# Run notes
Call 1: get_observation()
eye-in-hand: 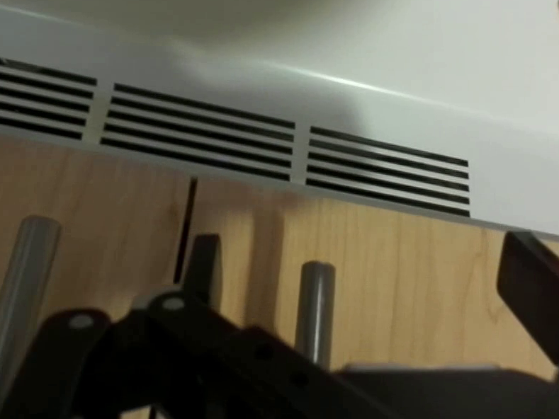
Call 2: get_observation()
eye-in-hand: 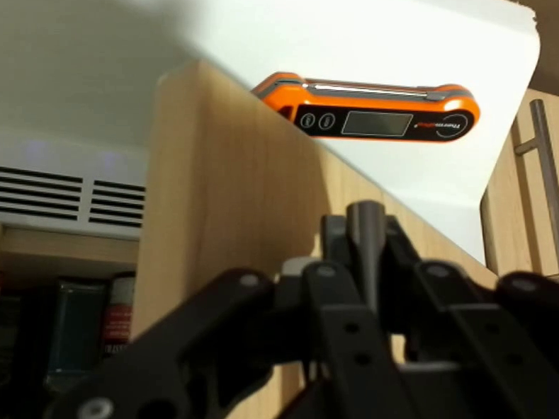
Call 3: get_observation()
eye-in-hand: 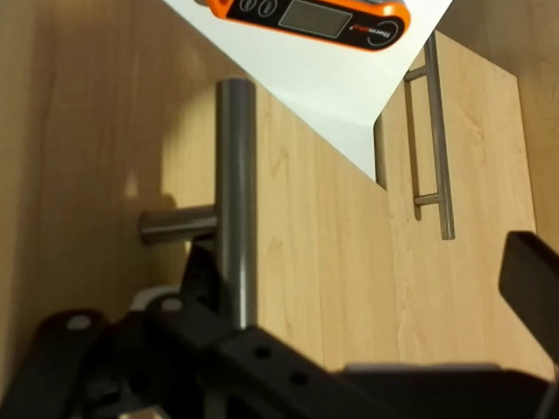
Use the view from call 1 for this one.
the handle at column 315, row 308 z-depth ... 173 mm
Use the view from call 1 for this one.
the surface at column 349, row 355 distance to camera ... 204 mm
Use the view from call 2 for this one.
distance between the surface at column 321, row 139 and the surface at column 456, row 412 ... 312 mm
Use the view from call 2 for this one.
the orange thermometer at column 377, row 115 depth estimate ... 345 mm
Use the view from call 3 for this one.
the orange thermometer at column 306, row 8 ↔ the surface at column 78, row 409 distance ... 282 mm
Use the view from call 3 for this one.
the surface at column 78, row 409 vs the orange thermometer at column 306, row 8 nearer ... the surface at column 78, row 409
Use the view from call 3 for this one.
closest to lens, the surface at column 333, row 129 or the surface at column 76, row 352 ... the surface at column 76, row 352
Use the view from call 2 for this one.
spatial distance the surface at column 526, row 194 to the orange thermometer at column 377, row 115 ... 228 mm
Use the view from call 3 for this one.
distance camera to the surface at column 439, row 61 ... 575 mm
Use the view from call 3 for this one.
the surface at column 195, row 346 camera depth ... 96 mm
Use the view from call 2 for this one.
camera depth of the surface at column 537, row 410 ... 76 mm
